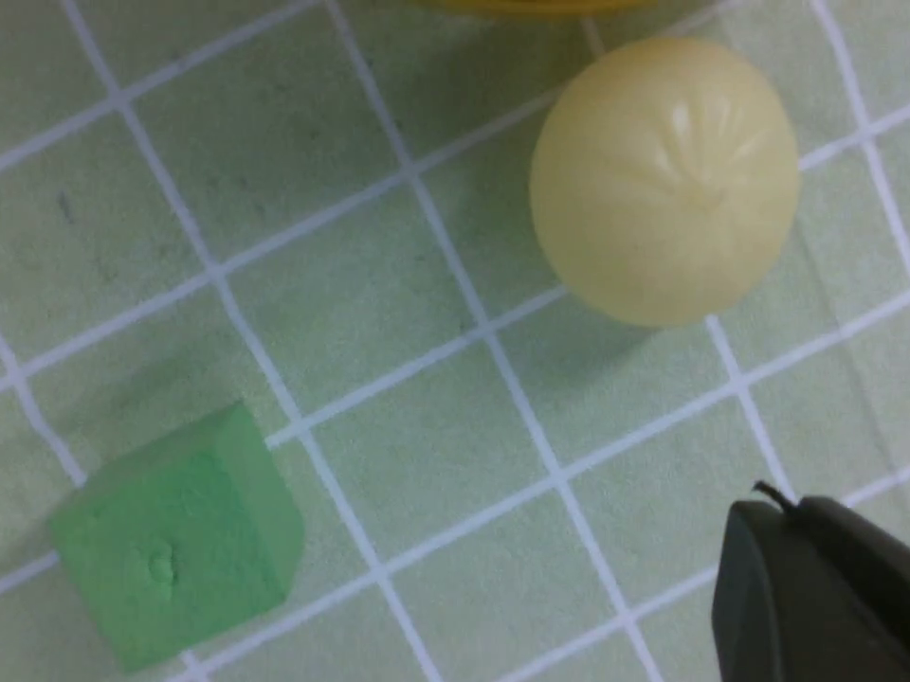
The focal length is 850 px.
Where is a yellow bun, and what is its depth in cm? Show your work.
Pixel: (666, 157)
Edge pixels: (664, 38), (664, 325)
Size in pixels = 325 - 38 = 287 px
Real size ≈ 5.4 cm
Distance from the camera = focal length * real size / size in pixels = 850 * 5.4 / 287 = 16.0 cm
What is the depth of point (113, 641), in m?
0.162
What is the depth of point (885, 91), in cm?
18.9
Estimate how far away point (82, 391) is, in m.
0.187
